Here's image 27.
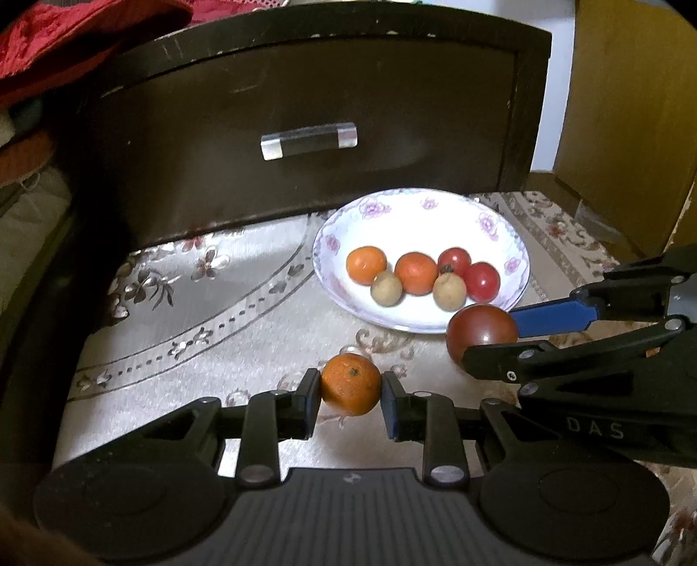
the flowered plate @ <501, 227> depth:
27.4 centimetres
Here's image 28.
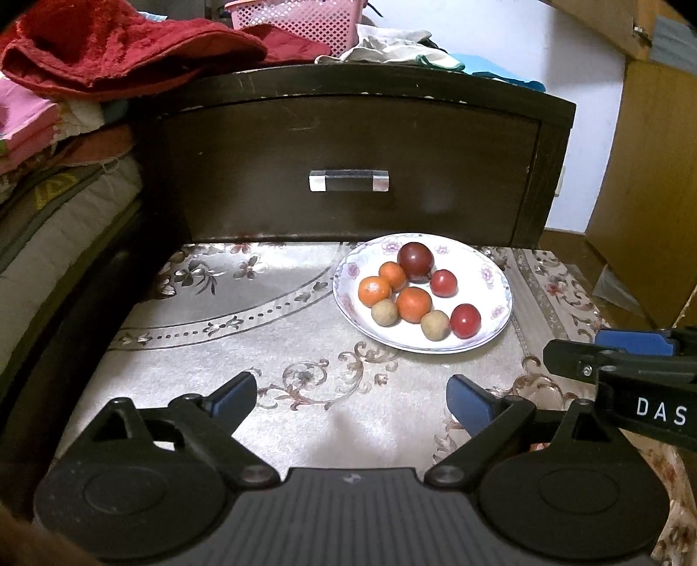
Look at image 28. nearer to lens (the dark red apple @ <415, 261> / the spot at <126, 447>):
the spot at <126, 447>
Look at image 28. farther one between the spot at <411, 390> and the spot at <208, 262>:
the spot at <208, 262>
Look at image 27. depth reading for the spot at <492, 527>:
4.3 centimetres
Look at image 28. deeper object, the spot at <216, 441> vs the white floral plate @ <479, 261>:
the white floral plate @ <479, 261>
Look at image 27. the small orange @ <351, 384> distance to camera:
13.9 centimetres
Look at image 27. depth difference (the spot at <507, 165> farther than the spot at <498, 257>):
6.8 centimetres
